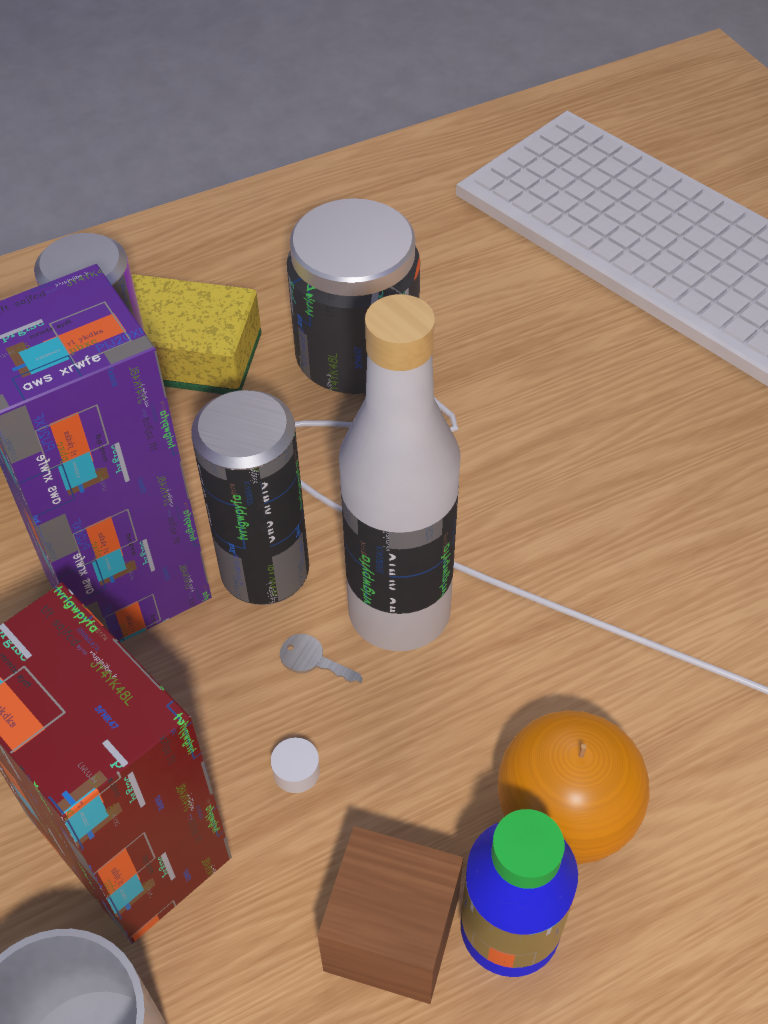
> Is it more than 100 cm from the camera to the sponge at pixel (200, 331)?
No
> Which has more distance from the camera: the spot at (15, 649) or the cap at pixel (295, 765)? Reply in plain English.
The cap at pixel (295, 765), by depth.
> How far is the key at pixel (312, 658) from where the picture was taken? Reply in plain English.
I'd estimate 68.6 cm.
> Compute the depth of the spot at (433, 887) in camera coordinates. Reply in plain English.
It's about 55.5 cm away.
